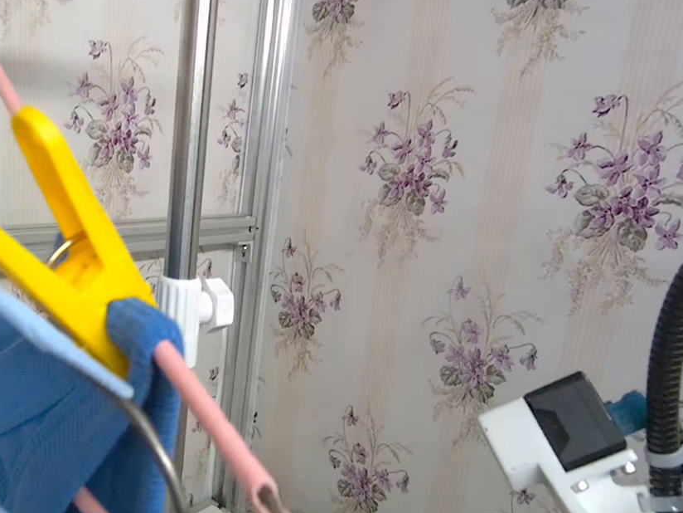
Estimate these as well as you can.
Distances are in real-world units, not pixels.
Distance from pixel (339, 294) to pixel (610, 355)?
Around 29.9 centimetres.
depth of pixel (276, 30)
Around 73.6 centimetres.
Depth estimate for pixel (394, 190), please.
Around 69.6 centimetres.
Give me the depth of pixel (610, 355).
Around 59.5 centimetres.
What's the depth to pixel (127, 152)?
Around 61.2 centimetres.
